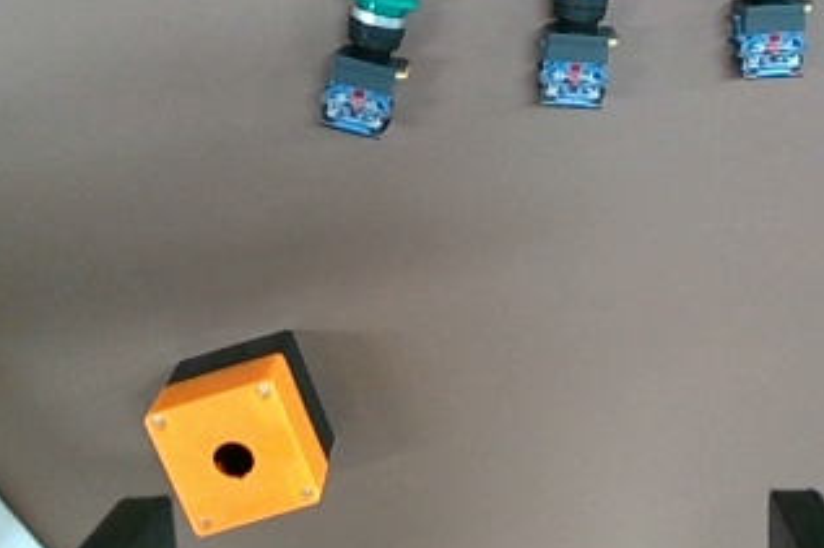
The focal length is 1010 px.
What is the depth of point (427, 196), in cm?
56.7
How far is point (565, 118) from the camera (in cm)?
56.1
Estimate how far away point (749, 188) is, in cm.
57.7
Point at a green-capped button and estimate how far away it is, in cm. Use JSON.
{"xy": [375, 50], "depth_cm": 52.2}
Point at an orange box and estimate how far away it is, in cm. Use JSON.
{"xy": [240, 435], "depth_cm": 52.9}
